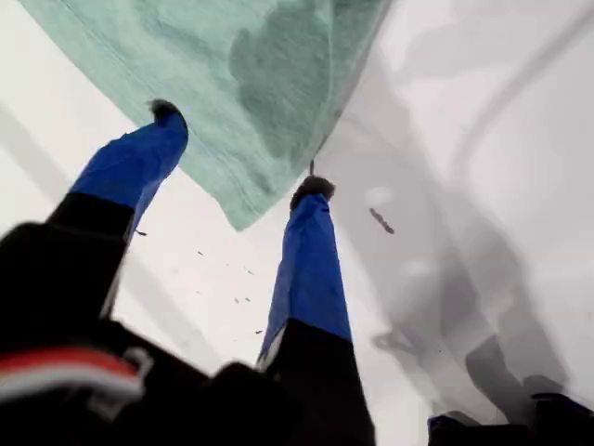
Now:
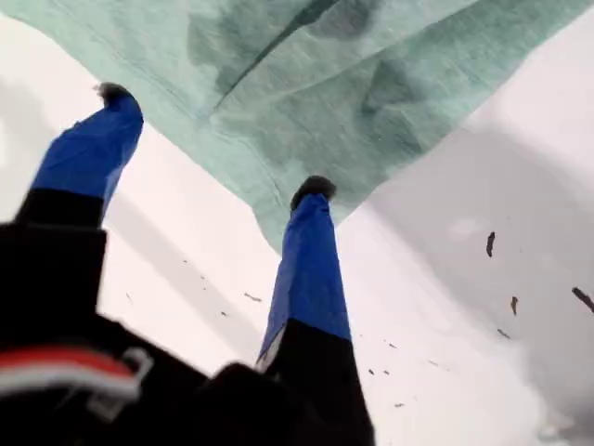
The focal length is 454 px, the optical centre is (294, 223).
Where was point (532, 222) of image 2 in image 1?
[343, 137]
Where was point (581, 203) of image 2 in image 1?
[374, 118]
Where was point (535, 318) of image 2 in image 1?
[354, 230]
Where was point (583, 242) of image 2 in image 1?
[380, 155]
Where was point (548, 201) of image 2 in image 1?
[352, 117]
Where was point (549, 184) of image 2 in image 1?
[351, 101]
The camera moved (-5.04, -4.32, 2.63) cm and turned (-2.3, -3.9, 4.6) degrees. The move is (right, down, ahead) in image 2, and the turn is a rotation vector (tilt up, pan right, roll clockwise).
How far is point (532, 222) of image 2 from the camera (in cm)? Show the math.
In image 1: (343, 137)
Lens distortion: small
Corrected for the turn = (343, 137) rotated by (2.3, 3.9, -4.6) degrees = (367, 112)
Parallax in x = 367 − 532 = -165 px
Pixels from centre = 367 − 294 = 73 px
Depth = (focal length × move right − pixels from centre × move ahead) ÷ parallax = (454 × (-5.04) − 73 × 2.63) ÷ (-165) = (-2288.16 − 191.99) ÷ (-165) = -2480.15 ÷ (-165) = 15.0 cm
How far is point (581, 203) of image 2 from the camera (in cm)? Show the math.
In image 1: (374, 118)
Lens distortion: small
Corrected for the turn = (374, 118) rotated by (2.3, 3.9, -4.6) degrees = (398, 89)
Parallax in x = 398 − 581 = -183 px
Pixels from centre = 398 − 294 = 104 px
Depth = (focal length × move right − pixels from centre × move ahead) ÷ parallax = (454 × (-5.04) − 104 × 2.63) ÷ (-183) = (-2288.16 − 273.52) ÷ (-183) = -2561.68 ÷ (-183) = 14.0 cm
